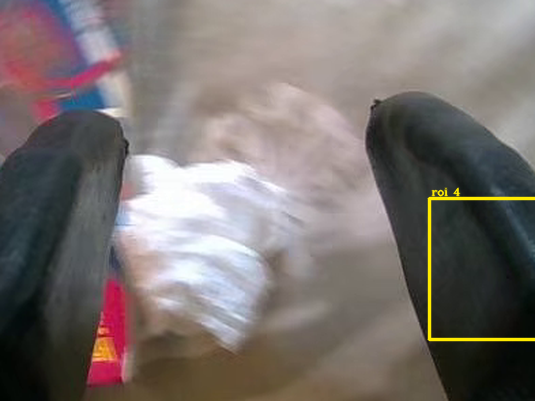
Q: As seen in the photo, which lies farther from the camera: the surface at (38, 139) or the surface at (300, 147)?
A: surface at (300, 147)
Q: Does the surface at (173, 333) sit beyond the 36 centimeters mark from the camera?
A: nope
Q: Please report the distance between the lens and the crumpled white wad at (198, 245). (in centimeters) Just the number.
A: 15.1
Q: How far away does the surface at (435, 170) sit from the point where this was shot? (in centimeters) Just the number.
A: 7.4
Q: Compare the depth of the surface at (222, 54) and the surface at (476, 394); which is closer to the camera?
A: surface at (476, 394)
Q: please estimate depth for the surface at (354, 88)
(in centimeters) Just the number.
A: 17.4
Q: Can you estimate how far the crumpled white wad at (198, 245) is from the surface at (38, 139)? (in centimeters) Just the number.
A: 7.7
